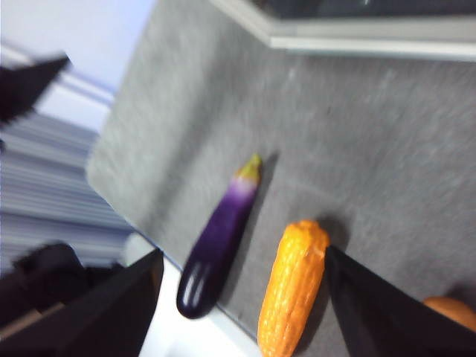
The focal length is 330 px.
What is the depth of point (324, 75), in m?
0.376
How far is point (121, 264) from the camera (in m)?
0.557
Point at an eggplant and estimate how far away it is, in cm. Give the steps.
Position in the image: (213, 252)
Edges: (188, 318), (246, 164)
Size in pixels = sqrt((246 - 188)^2 + (318 - 164)^2) = 165 px
Physical size ≈ 18.8 cm
Depth = focal length * physical size / size in pixels = 330 * 18.8 / 165 = 37.6 cm
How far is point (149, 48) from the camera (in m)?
0.704
